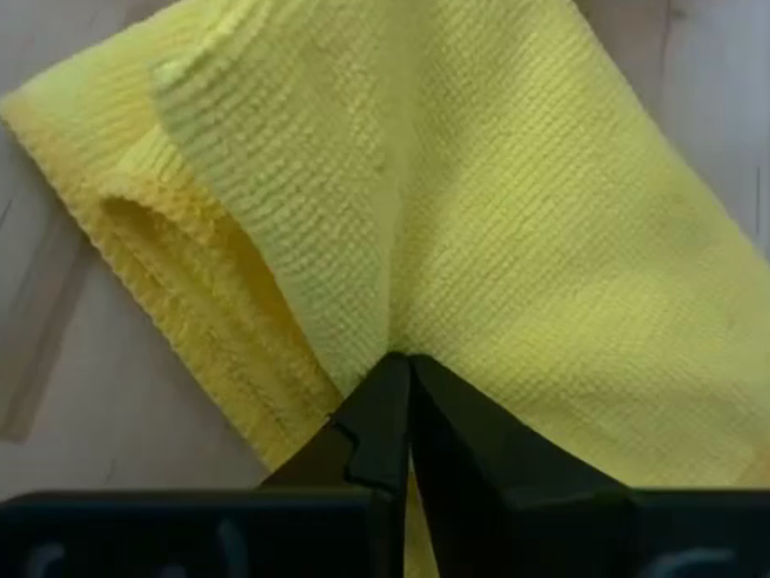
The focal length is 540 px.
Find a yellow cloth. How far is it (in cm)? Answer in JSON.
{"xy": [370, 146], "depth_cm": 9.8}
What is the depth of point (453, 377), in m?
0.093
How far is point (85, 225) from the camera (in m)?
0.101
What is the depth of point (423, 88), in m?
0.108
